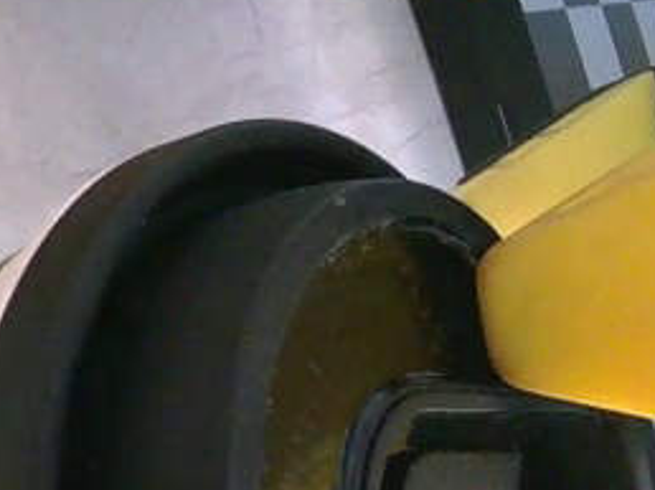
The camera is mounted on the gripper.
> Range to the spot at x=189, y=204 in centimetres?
10.0 cm
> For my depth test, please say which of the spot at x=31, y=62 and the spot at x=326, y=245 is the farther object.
The spot at x=31, y=62
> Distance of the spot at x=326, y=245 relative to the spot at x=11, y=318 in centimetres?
2.9 cm
